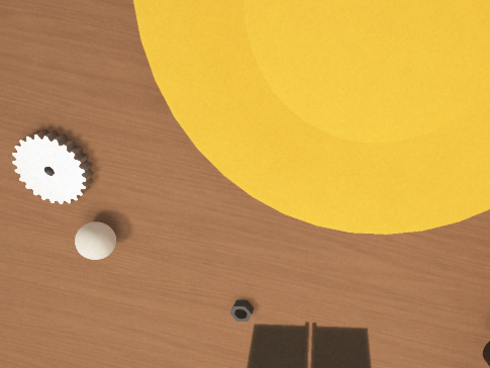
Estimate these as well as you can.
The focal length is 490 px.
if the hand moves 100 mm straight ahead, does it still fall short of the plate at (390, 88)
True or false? true
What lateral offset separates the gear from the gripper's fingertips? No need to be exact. left 187 mm
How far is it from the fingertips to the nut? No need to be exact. 306 mm
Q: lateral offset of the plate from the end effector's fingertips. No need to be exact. right 42 mm
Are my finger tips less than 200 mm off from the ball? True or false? false
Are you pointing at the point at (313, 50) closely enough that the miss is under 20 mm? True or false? true
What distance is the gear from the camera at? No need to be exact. 341 mm
